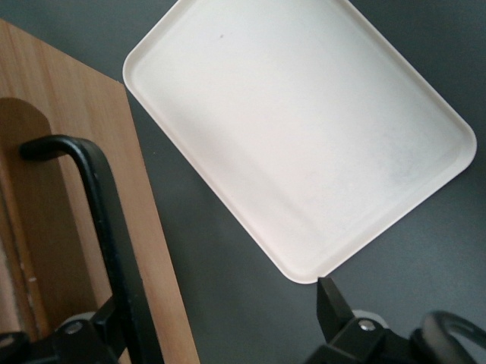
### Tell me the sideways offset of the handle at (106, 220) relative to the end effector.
Left: 44 mm

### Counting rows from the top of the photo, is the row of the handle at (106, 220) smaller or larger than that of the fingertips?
Smaller

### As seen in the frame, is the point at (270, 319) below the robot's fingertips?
Yes

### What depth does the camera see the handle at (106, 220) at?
113 mm

